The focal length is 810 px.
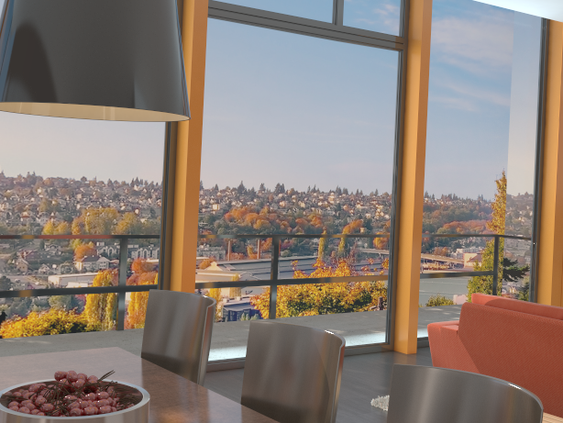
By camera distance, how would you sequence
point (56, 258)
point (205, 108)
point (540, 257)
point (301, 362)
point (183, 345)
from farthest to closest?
point (540, 257) → point (205, 108) → point (56, 258) → point (183, 345) → point (301, 362)

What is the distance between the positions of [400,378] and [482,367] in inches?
100

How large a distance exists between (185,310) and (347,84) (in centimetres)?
383

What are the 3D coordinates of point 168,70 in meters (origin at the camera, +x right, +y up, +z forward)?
(-0.30, 0.37, 2.13)

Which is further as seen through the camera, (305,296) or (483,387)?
(305,296)

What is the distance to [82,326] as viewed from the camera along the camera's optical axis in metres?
5.53

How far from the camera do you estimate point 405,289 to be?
23.1ft

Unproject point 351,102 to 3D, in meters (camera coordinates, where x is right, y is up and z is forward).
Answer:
(0.59, 0.91, 6.76)

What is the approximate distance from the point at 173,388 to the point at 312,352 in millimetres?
518

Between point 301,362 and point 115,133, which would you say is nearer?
point 301,362

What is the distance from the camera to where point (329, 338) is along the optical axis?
8.49 feet

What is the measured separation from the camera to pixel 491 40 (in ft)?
25.3

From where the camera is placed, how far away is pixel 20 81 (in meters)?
2.01

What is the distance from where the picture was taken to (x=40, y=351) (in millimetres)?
5373

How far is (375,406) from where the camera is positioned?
5326mm

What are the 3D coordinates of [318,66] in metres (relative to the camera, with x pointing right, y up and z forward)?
(0.30, 1.17, 6.54)

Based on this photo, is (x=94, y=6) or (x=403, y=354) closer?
(x=94, y=6)

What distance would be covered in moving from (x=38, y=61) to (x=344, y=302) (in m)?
5.09

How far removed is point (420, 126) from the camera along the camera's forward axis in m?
6.96

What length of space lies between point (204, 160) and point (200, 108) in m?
0.44

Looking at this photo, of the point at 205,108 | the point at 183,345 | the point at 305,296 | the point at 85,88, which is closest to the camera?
the point at 85,88

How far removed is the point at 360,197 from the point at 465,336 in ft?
8.01

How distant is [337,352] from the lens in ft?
8.21
